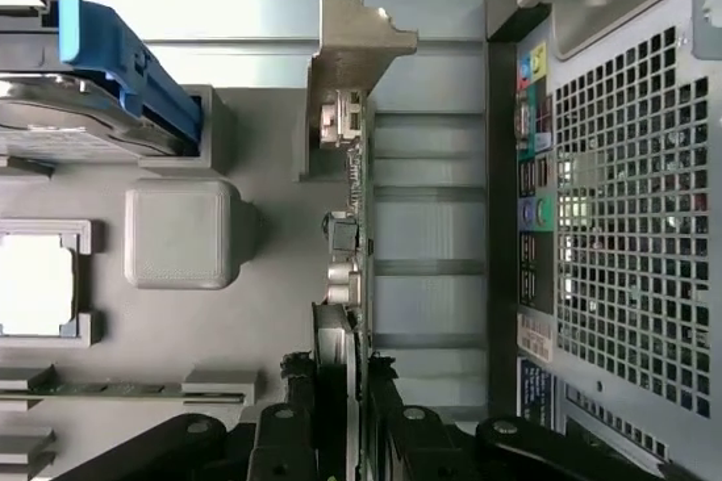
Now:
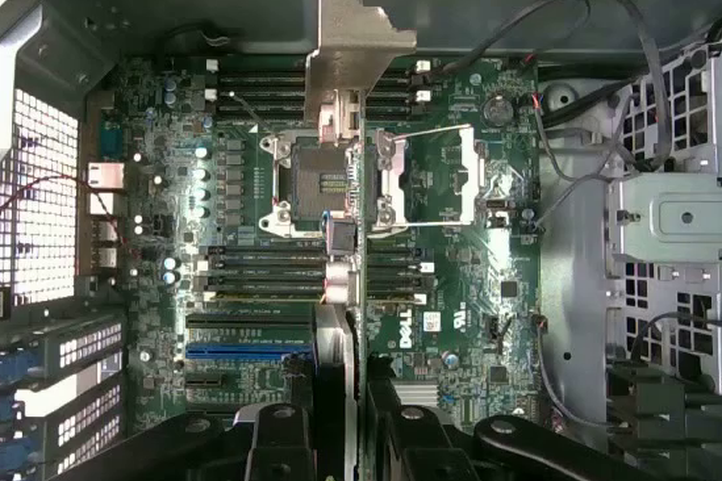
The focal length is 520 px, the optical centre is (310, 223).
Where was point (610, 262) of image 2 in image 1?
out of view
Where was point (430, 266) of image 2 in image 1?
out of view
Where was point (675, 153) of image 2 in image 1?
out of view
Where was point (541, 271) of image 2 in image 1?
out of view
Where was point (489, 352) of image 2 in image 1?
out of view
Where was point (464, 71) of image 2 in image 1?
out of view
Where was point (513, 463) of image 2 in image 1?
on the gripper
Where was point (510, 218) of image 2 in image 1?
out of view
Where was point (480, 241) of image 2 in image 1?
out of view
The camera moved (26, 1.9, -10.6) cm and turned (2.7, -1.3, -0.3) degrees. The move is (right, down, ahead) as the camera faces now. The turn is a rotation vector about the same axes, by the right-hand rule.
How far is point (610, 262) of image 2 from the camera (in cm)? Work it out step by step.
Match in image 1: out of view, so can't triangulate
Estimated depth ≈ 36.8 cm
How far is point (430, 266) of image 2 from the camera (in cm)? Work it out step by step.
Match in image 1: out of view, so can't triangulate
Estimated depth ≈ 33.7 cm
